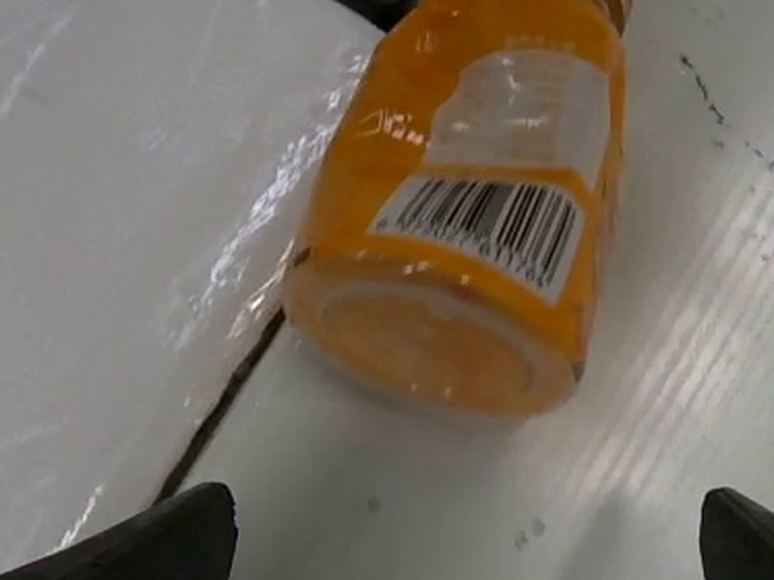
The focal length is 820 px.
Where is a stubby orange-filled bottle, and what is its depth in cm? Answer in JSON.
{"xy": [460, 220], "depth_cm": 14.5}
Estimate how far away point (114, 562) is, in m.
0.10
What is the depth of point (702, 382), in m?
0.21
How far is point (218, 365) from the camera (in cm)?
20.7
